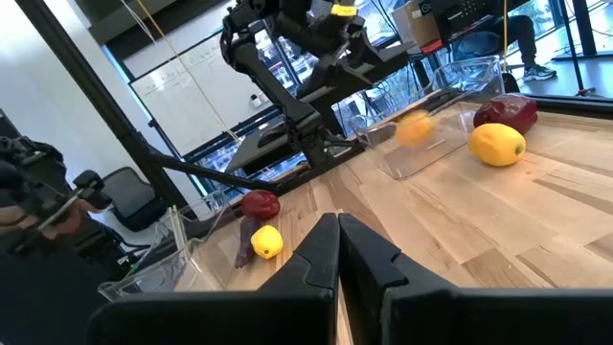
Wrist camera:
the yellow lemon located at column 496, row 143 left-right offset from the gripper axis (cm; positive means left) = -23.4
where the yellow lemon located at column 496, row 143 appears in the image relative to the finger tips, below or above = above
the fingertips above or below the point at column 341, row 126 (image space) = below
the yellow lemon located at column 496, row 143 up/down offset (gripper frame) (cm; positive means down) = 5.2
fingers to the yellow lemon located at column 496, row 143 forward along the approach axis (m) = 0.304
